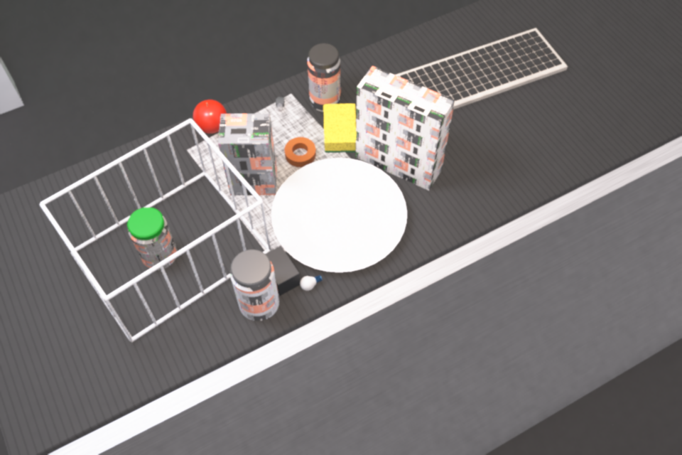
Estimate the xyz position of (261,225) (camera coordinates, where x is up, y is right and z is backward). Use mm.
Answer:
(5, -152, -1401)

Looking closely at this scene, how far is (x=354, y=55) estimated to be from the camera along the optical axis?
1636 millimetres

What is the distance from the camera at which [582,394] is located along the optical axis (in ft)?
5.93

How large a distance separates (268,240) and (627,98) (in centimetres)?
83.5

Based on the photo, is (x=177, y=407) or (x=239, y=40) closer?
(x=177, y=407)

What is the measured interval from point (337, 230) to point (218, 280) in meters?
0.24

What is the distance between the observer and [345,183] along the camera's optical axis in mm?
1444

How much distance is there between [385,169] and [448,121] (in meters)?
0.19

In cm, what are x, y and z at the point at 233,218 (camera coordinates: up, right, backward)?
(1.5, -17.8, -120.9)

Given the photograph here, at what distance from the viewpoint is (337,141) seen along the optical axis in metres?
1.46

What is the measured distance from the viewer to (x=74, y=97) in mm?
2370

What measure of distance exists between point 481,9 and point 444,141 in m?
0.51

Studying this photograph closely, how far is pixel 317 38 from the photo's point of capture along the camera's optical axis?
2505 millimetres

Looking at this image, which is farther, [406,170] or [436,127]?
[406,170]

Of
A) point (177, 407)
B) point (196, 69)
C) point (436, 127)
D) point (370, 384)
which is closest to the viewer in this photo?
point (177, 407)

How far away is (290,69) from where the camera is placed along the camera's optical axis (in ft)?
7.97

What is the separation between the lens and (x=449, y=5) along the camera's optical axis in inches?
101.90
